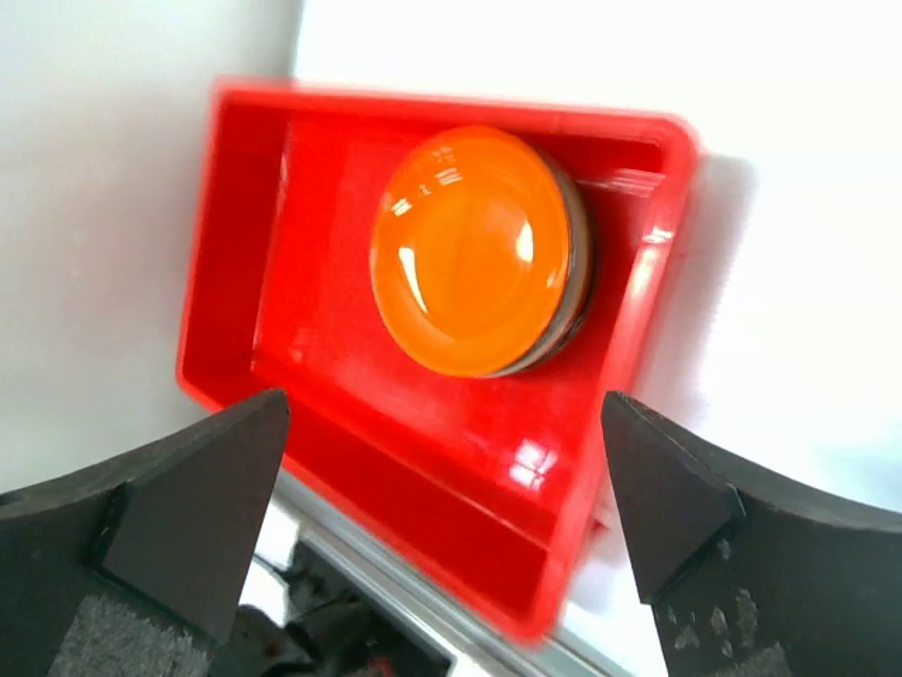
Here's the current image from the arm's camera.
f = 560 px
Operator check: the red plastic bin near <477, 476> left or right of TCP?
Aligning the TCP with the red plastic bin near <477, 476> requires a shift to the right.

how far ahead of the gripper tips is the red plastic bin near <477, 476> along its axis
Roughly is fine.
Along the gripper's pointing direction, the red plastic bin near <477, 476> lies ahead of the fingertips by 4 inches.

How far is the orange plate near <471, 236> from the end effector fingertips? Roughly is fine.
The orange plate near <471, 236> sits 9 inches from the gripper's fingertips.

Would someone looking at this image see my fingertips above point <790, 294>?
No.

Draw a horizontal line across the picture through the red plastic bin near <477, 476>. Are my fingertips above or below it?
In the picture, the fingertips are above the red plastic bin near <477, 476>.

